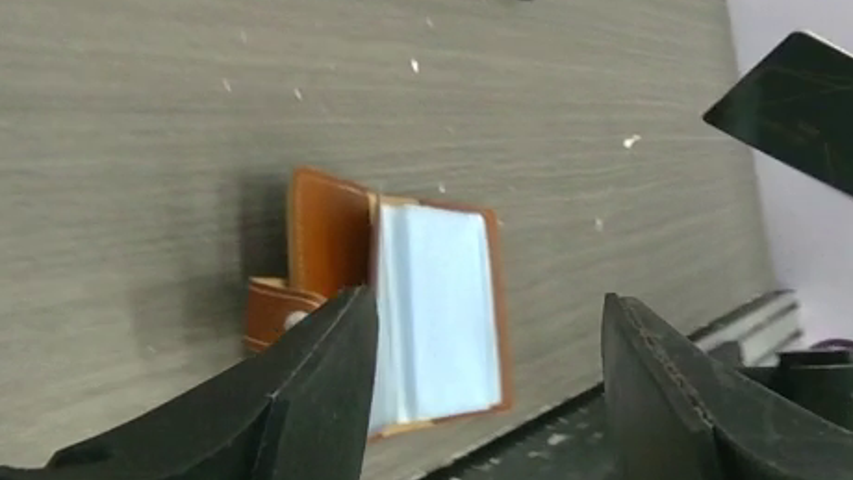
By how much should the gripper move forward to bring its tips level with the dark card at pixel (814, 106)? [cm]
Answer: 7.6 cm.
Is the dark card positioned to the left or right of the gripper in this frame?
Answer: Right.
